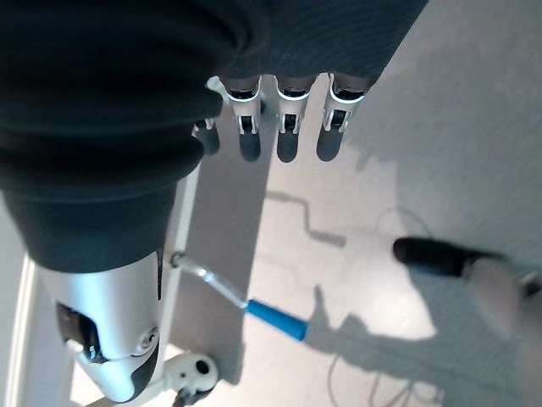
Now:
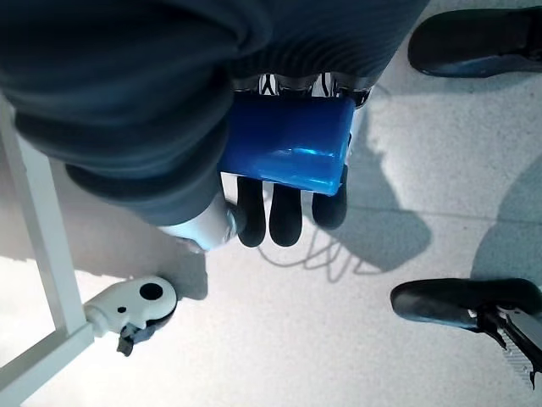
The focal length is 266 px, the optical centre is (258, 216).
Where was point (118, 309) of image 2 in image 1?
[181, 374]
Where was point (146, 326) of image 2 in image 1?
[195, 393]
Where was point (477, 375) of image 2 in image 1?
out of view
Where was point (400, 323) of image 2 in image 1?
out of view
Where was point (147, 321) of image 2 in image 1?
[196, 390]
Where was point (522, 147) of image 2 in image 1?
[477, 320]
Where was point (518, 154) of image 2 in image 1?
[475, 324]
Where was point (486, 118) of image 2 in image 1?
[449, 294]
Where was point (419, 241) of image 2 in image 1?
[407, 376]
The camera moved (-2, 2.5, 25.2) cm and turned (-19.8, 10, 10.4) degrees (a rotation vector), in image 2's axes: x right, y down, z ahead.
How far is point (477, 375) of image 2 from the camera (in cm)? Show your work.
Same point in image 1: out of view, so can't triangulate
Depth by eye: about 47.2 cm
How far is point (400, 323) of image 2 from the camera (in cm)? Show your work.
Same point in image 1: out of view, so can't triangulate
Depth by eye: about 48.0 cm
